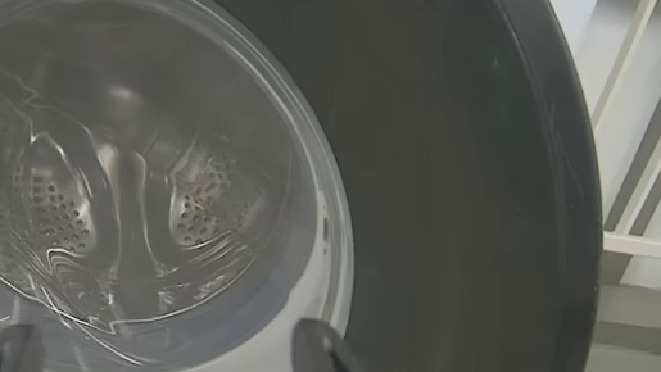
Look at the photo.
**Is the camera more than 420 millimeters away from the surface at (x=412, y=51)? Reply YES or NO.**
NO

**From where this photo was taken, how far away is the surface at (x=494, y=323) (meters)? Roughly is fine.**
About 0.28 meters.

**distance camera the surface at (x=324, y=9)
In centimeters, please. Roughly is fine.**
Its depth is about 27 centimeters.

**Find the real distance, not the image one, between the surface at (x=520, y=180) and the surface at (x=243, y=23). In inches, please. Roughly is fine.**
Estimated: 5 inches.

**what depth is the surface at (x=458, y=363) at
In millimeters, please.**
I'd estimate 287 millimeters.

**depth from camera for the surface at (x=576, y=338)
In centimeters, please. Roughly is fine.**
Depth: 27 centimeters.

